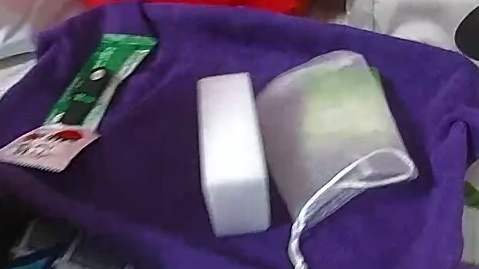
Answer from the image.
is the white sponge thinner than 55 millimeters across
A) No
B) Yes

B

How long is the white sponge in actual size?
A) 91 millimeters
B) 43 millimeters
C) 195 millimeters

A

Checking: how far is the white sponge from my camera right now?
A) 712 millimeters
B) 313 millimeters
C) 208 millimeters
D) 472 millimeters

C

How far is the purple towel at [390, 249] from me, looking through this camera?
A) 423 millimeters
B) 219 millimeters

B

